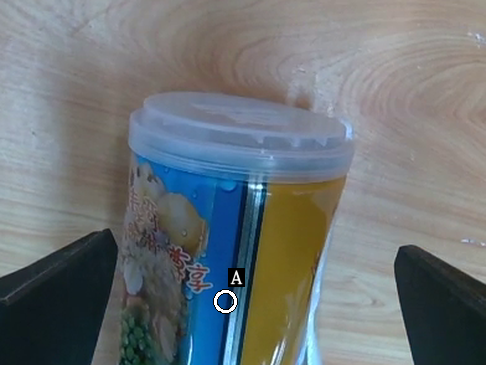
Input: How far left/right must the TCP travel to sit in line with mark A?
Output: Left 0.007 metres.
